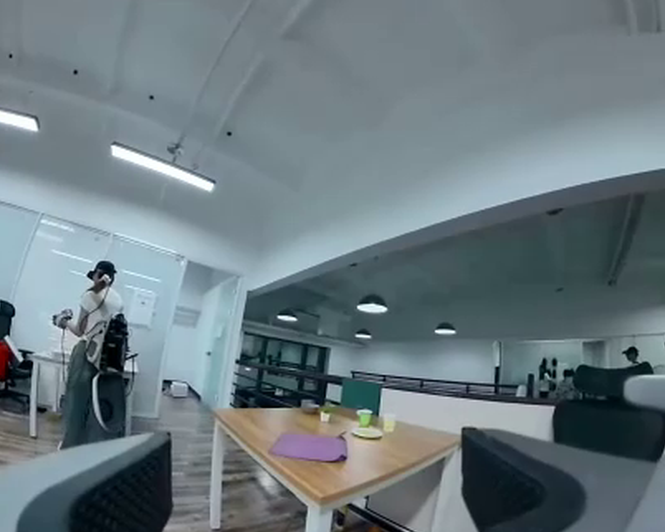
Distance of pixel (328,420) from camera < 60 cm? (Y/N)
N.
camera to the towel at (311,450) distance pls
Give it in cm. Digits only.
75.2
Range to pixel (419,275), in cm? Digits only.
477.7
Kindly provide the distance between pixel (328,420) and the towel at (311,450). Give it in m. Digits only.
0.502
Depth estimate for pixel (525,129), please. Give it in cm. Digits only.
148.7
